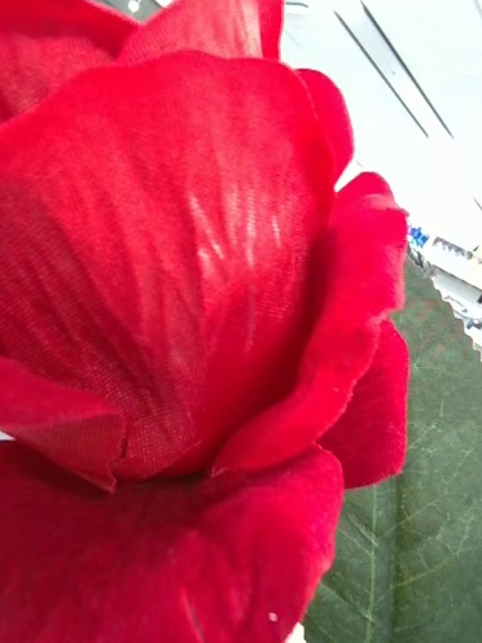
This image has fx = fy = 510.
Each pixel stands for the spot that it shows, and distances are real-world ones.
A straight line from the spot at x=452, y=240 to the spot at x=472, y=297 would be 0.78 m long.
The distance of the spot at x=363, y=20 from the spot at x=463, y=300 is about 3.58 m.
The spot at x=480, y=259 and the spot at x=476, y=0 sit about 3.27 m from each other.
The distance from the camera to the spot at x=452, y=240 is 5.75 m.
The z-distance from the camera to the spot at x=403, y=0 is 3.21 m.
Between the spot at x=472, y=297 and the spot at x=363, y=20, the lens is nearest to the spot at x=363, y=20.
The camera depth at the spot at x=476, y=0 is 2.89 m.
The spot at x=480, y=259 has a depth from the camera of 5.68 m.
